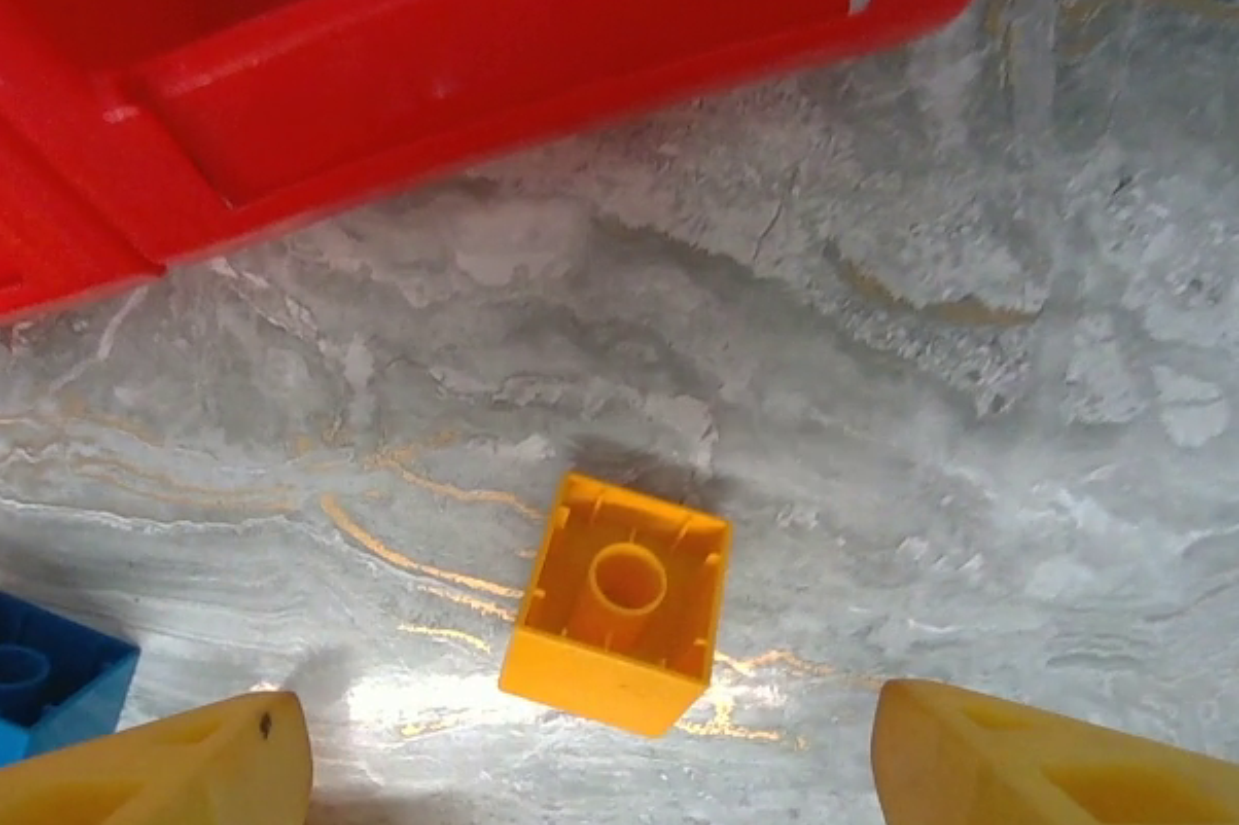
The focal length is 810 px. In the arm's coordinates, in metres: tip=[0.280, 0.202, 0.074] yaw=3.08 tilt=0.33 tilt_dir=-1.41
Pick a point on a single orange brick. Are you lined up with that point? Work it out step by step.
Single orange brick: at (616, 603)
Where the gripper would land: (608, 613)
Offset right in the image ≈ 0.001 m
Offset up in the image ≈ -0.001 m
Image right, in the arm's axes = (cos(yaw), sin(yaw)) = (cos(3.08), sin(3.08)) = (-0.998, 0.062)
Image up, in the arm's axes = (-sin(yaw), cos(yaw)) = (-0.062, -0.998)
Move = offset right · image right + offset up · image up = 0.001 · (-0.998, 0.062) + (-0.001) · (-0.062, -0.998) = (-0.001, 0.001) m
Goal = tip + move = (0.280, 0.202) + (-0.001, 0.001) = (0.279, 0.203) m
Distance to move = √((-0.001)² + 0.001²) = 0.001 m
Lined up (within 0.02 m)? 0.001 < 0.02, so yes
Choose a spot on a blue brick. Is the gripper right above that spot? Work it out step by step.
Blue brick: at (5, 679)
Where the gripper would land: (608, 613)
Offset right in the image ≈ -0.113 m
Offset up in the image ≈ -0.017 m
Image right, in the arm's axes = (cos(yaw), sin(yaw)) = (cos(3.08), sin(3.08)) = (-0.998, 0.062)
Image up, in the arm's axes = (-sin(yaw), cos(yaw)) = (-0.062, -0.998)
Move = offset right · image right + offset up · image up = -0.113 · (-0.998, 0.062) + (-0.017) · (-0.062, -0.998) = (0.114, 0.010) m
Goal = tip + move = (0.280, 0.202) + (0.114, 0.010) = (0.394, 0.212) m
Distance to move = √(0.114² + 0.010²) = 0.114 m
Lined up (within 0.02 m)? 0.114 ≥ 0.02, so no
